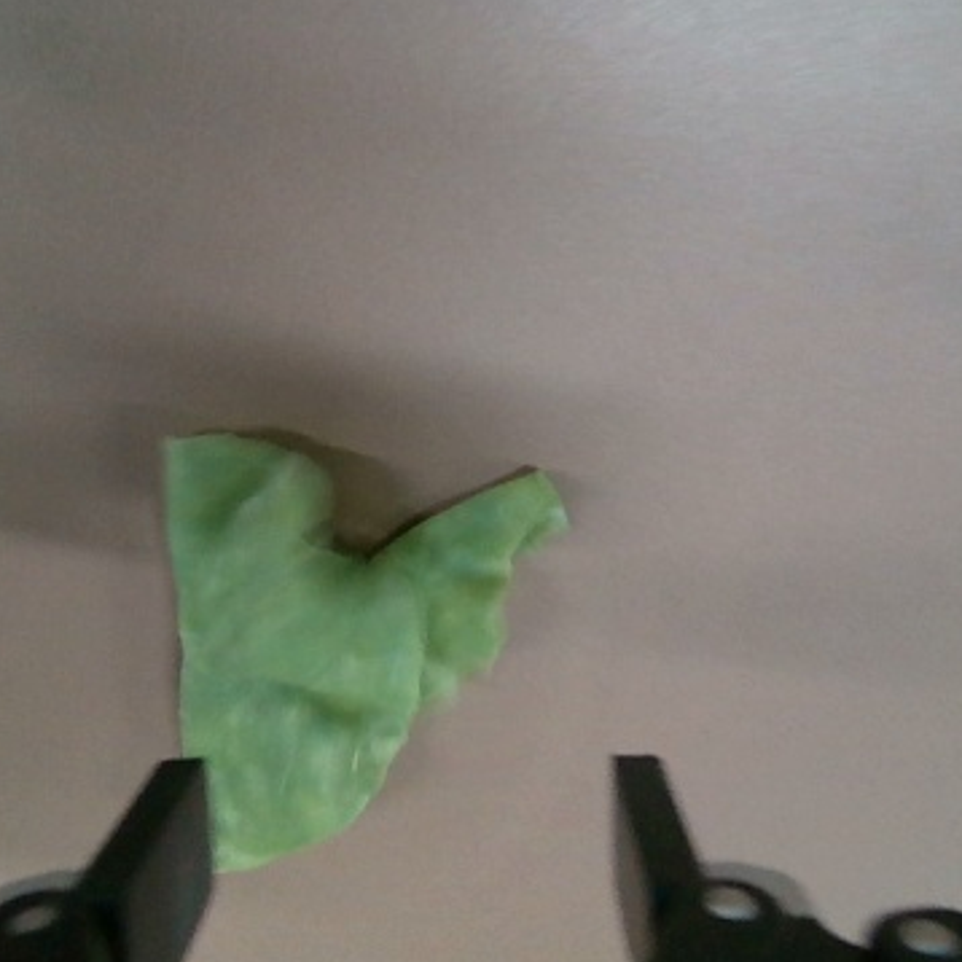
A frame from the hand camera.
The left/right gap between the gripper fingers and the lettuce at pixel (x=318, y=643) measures 2.5 cm to the left.
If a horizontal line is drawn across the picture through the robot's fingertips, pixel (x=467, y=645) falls above it.
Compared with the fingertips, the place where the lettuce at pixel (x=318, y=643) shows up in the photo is higher.
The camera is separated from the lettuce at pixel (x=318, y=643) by 23.7 cm.
